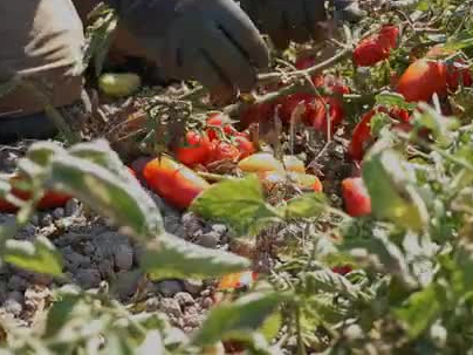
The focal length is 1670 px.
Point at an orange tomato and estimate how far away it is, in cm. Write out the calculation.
Position in the image: (173, 181)
Opposite edges: (145, 166), (199, 193)
Apparent size = √((199 - 145)² + (193 - 166)²) = 60 px
Physical size ≈ 5.9 cm
Depth = focal length × physical size / apparent size = 1670 × 5.9 / 60 = 164.2 cm
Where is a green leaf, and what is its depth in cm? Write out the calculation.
Position in the image: (107, 193)
Opposite edges: (52, 161), (163, 226)
Apparent size = √((163 - 52)² + (226 - 161)²) = 129 px
Physical size ≈ 8.2 cm
Depth = focal length × physical size / apparent size = 1670 × 8.2 / 129 = 106.2 cm
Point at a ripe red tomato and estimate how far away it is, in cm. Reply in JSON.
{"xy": [25, 196], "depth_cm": 162.1}
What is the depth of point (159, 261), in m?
1.096
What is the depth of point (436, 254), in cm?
115.2
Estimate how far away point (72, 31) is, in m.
1.915
